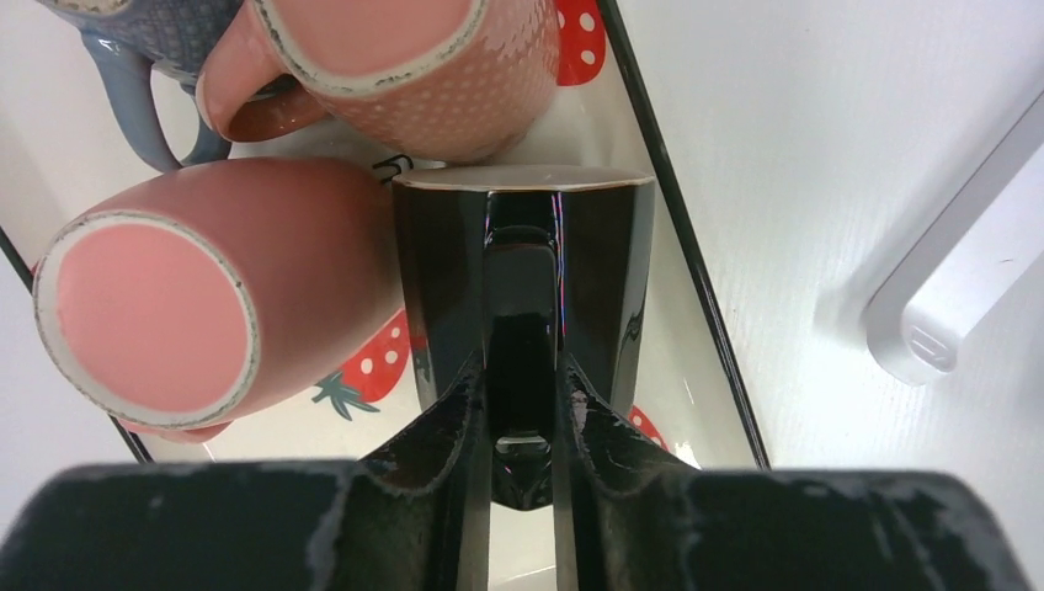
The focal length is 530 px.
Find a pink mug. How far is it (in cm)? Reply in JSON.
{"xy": [216, 288], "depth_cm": 12.4}
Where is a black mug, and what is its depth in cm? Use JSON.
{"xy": [527, 237], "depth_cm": 13.7}
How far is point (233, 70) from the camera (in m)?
0.128
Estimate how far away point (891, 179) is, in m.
0.209
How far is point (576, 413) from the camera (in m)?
0.097
